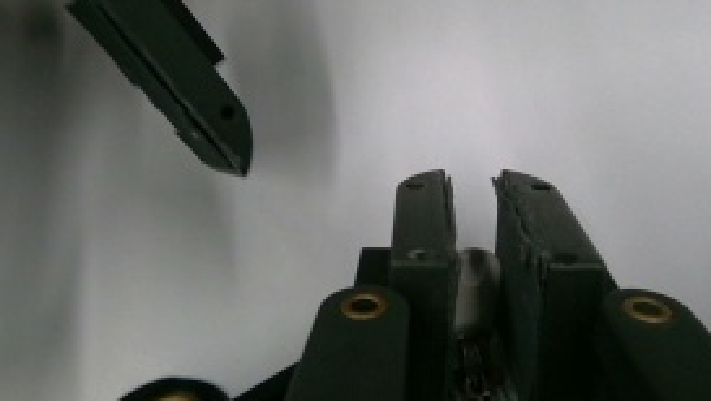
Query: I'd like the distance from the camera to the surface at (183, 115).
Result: Around 109 mm
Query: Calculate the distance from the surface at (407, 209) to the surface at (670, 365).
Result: Around 42 mm
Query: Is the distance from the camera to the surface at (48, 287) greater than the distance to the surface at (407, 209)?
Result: Yes
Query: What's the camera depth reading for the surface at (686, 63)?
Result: Around 135 mm
